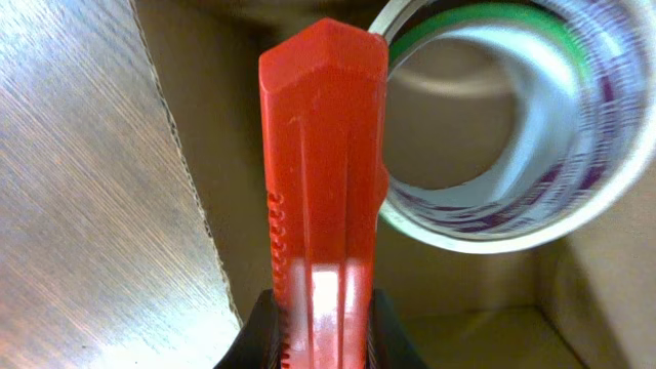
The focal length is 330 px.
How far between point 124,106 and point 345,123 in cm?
16.5

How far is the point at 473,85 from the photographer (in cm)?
16.5

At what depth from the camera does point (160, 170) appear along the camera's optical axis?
19.3 cm

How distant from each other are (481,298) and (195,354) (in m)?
0.200

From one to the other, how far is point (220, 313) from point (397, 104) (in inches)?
6.93

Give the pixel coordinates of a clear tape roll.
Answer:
[482, 231]

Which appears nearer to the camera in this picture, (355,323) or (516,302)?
(355,323)

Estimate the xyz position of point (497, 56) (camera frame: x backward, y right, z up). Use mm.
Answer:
(-159, 83, 61)

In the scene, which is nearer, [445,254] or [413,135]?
[413,135]

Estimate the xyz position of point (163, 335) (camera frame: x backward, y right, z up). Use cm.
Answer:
(-23.5, -11.5, -10.9)

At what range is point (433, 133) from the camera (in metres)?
0.175

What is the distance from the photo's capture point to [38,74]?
0.180m

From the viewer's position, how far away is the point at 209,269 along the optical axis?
0.701 ft

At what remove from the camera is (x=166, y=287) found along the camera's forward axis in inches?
8.68

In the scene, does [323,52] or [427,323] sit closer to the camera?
[323,52]

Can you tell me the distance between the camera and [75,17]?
0.169 meters

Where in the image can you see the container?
(220, 133)

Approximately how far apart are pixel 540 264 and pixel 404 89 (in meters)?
0.130

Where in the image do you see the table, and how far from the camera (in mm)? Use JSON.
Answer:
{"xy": [82, 185], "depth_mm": 200}

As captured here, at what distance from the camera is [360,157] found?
0.070m
